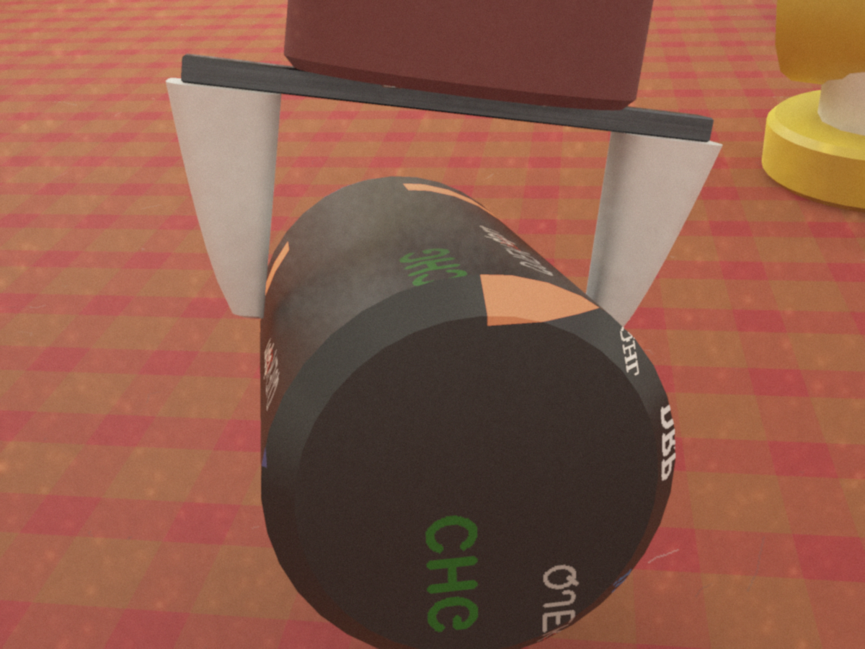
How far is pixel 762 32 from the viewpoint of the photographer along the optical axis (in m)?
0.93

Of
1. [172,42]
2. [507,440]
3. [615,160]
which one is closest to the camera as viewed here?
[507,440]

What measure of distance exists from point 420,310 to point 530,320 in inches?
0.77

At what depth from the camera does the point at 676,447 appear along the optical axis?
1.212 feet

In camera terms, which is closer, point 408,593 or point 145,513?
point 408,593

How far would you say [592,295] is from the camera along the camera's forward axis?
0.25m

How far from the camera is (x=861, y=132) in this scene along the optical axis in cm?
55.8

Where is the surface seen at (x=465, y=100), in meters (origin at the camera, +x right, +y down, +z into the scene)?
(0.008, -0.052, 0.230)

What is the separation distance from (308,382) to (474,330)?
0.03 metres

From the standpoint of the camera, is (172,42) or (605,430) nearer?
(605,430)

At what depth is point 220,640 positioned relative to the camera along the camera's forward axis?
29.6cm

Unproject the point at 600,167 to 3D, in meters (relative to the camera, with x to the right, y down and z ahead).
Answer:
(0.106, -0.100, 0.631)

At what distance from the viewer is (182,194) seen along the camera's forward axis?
0.62m

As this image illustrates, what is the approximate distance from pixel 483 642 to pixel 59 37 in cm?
100.7

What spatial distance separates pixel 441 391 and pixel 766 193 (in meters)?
0.46

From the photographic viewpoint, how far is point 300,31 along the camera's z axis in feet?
0.69

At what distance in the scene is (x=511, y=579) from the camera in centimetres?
19.3
